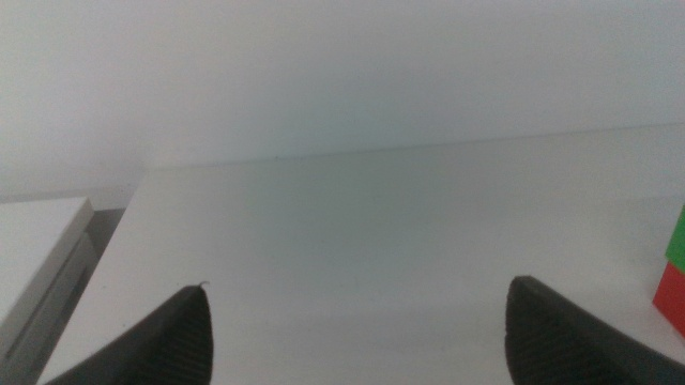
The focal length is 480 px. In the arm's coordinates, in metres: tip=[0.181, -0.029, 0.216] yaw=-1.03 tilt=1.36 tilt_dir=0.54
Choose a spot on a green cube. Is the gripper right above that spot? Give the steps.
Green cube: pixel (676, 246)
Where the gripper would land: below the image
Offset right in the image: about 0.227 m
Offset up in the image: about 0.176 m
Image right, in the arm's axes = (cos(yaw), sin(yaw)) = (cos(-1.03), sin(-1.03)) = (0.515, -0.857)
Image up, in the arm's axes = (-sin(yaw), cos(yaw)) = (0.857, 0.515)
Move = offset right * image right + offset up * image up = 0.227 * (0.515, -0.857) + 0.176 * (0.857, 0.515) = (0.268, -0.104) m
Goal = tip + move = (0.181, -0.029) + (0.268, -0.104) = (0.449, -0.133) m
Length of the move = sqrt(0.268^2 + (-0.104)^2) = 0.287 m
Lined up (within 0.02 m)? 0.287 >= 0.02, so no
